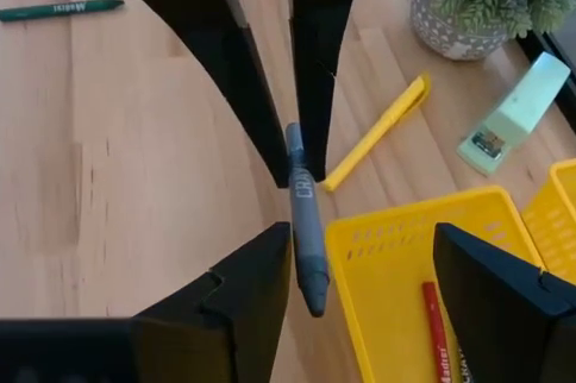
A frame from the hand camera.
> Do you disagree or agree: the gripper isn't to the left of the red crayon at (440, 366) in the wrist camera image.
Disagree.
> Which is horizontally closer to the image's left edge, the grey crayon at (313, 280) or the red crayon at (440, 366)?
The grey crayon.
